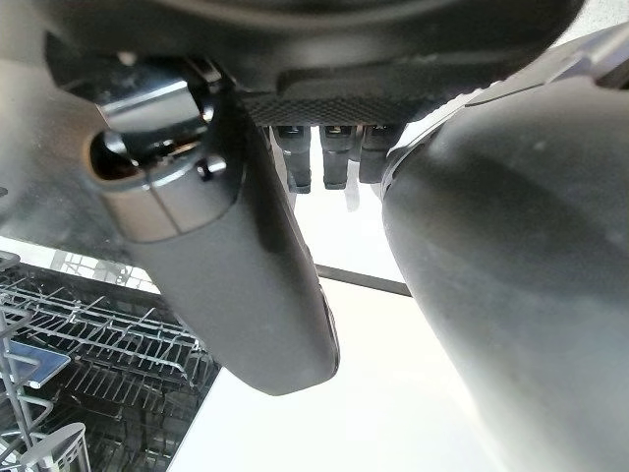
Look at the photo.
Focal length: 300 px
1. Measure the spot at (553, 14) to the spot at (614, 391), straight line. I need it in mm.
Close to 60mm.
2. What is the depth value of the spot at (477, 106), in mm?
Its depth is about 101mm.
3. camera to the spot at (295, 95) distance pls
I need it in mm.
Maybe 60mm.
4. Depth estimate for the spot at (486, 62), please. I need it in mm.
I'd estimate 49mm.
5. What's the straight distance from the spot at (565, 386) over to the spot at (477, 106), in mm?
roughly 86mm
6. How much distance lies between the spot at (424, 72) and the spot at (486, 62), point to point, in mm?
~10mm
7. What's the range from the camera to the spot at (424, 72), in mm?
51mm.
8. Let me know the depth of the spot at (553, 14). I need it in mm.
That's 40mm.
